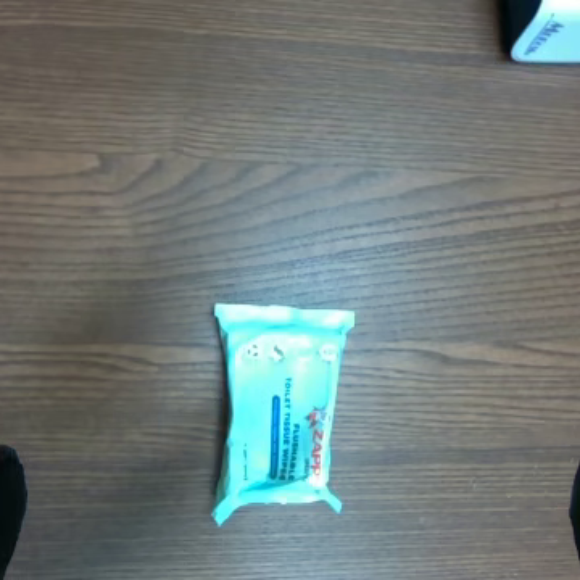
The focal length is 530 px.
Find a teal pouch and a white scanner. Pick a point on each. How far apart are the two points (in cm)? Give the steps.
Teal pouch: at (281, 340), depth ≈ 32.5 cm
White scanner: at (564, 31), depth ≈ 35.5 cm
Offset in the image plane ≈ 28.4 cm
Depth offset = 35.5 − 32.5 = 3.0 cm
Distance = √(offset in the image plane² + depth offset²) = √(28.4² + 3.0²) = 28.6 cm
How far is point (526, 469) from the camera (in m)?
0.361
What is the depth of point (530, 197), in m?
0.380
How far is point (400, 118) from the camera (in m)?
0.370
